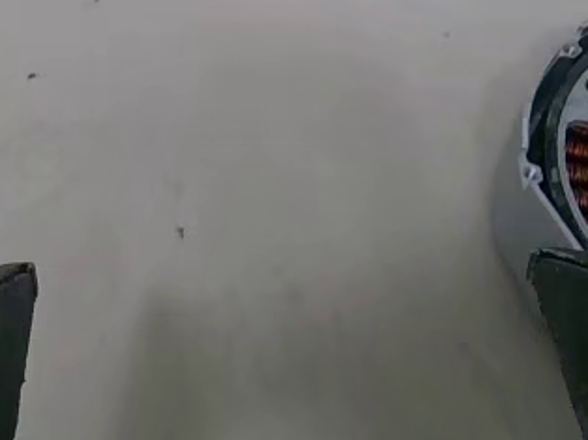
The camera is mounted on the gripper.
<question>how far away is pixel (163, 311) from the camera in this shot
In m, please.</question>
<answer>0.151m</answer>
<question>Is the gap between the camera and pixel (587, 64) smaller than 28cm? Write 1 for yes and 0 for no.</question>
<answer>1</answer>
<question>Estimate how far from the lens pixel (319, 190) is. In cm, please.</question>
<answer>16.7cm</answer>
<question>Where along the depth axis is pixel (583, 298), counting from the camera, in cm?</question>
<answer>9.7cm</answer>
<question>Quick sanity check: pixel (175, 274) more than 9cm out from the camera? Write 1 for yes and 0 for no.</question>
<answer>1</answer>
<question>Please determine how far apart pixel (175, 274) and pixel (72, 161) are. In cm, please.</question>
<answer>3.8cm</answer>
